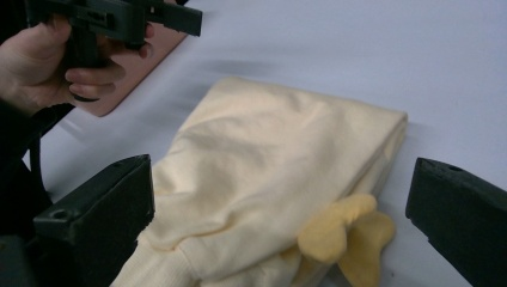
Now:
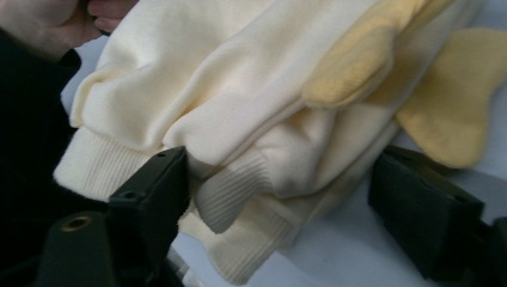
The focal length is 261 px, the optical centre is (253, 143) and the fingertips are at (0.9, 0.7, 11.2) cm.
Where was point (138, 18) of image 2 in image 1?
[181, 159]
